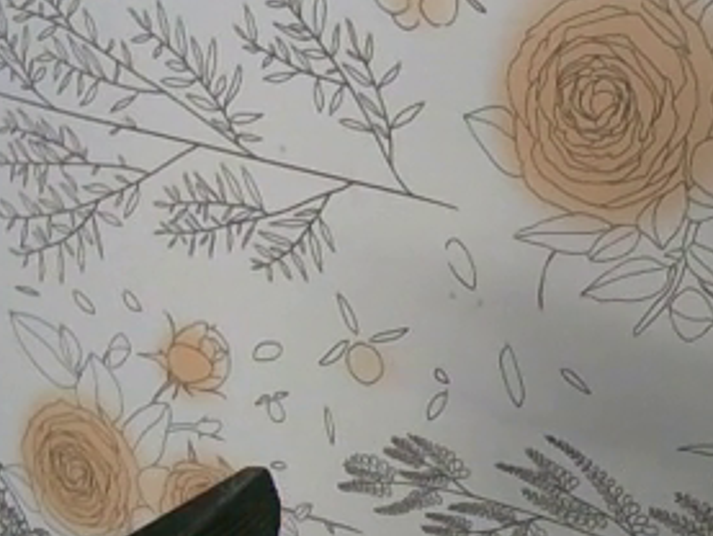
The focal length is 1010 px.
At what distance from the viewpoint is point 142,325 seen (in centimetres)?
25.4

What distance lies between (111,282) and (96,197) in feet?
0.066

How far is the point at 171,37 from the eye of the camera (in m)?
0.232

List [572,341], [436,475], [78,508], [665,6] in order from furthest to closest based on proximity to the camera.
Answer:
1. [78,508]
2. [436,475]
3. [572,341]
4. [665,6]

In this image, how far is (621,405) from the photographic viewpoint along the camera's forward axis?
190mm

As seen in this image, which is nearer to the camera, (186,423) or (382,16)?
(382,16)

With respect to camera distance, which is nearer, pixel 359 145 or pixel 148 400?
pixel 359 145

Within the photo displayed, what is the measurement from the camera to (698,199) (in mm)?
175

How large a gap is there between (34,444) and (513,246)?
0.501 feet

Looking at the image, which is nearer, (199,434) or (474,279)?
(474,279)

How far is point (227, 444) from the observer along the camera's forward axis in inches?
9.71

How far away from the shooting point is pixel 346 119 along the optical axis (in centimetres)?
21.2

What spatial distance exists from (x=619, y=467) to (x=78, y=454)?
0.485 feet

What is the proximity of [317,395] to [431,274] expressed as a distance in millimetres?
42

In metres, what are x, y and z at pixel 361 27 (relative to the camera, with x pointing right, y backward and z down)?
(0.002, -0.206, -0.047)

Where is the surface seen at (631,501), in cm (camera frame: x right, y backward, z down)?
(5.4, -19.2, 4.6)

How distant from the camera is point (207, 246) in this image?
0.238 meters

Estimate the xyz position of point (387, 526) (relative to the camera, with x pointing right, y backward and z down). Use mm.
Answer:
(7, -226, 58)

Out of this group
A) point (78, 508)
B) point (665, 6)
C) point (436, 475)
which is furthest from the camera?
point (78, 508)

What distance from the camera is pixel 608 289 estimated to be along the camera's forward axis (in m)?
0.187

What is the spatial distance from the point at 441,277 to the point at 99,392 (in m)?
0.105

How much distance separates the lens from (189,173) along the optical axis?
0.237 metres

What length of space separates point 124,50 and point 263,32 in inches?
1.49
